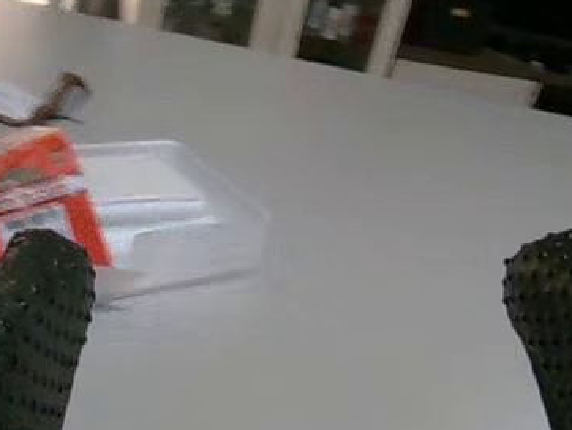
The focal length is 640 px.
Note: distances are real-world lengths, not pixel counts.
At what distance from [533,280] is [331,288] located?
0.236 meters

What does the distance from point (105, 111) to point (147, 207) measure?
184mm

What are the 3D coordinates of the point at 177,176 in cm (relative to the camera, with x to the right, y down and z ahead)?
(-6.2, -2.2, 36.5)

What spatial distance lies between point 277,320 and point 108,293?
0.077 m

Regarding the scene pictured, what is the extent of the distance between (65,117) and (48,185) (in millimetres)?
201

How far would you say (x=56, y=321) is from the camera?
83 millimetres

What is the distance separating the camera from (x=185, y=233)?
32.2cm

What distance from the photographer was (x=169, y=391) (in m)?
0.237

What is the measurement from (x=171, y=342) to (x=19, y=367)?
0.195 meters

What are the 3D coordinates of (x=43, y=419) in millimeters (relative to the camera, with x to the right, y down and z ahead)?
(-30, 25, 78)

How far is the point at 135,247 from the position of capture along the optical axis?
30.9 cm

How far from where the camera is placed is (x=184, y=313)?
10.94 inches

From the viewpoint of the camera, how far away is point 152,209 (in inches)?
13.29

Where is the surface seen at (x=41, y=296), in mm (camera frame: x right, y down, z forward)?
(-30, 10, 78)

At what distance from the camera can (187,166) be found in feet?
1.230

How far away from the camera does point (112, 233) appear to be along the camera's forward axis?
1.043ft

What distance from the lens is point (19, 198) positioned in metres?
0.270
